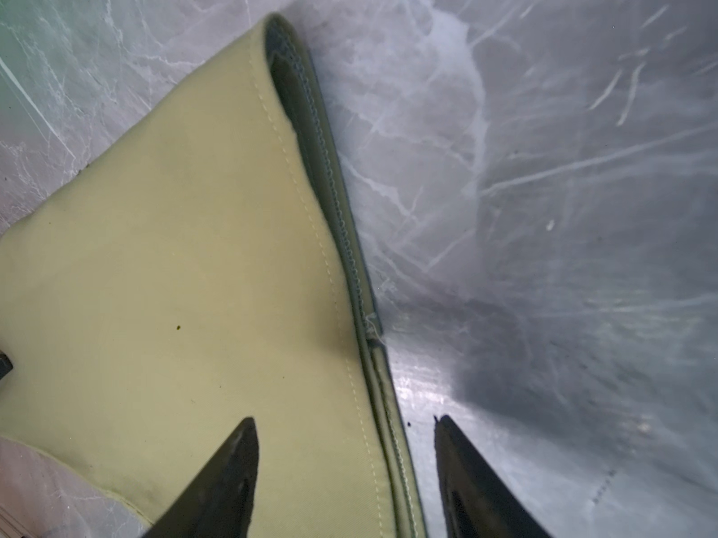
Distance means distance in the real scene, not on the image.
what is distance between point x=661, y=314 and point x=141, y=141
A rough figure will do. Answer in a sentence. That's roughly 0.20 metres.
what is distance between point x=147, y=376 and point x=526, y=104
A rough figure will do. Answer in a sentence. That's roughly 0.22 metres.
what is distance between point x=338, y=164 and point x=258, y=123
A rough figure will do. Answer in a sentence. That's roughly 0.03 metres.
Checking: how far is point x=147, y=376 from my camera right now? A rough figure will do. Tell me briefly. About 0.17 metres.
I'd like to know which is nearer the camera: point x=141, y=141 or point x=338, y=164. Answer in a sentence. Point x=338, y=164 is closest.
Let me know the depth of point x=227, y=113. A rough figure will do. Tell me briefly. About 0.11 metres from the camera.
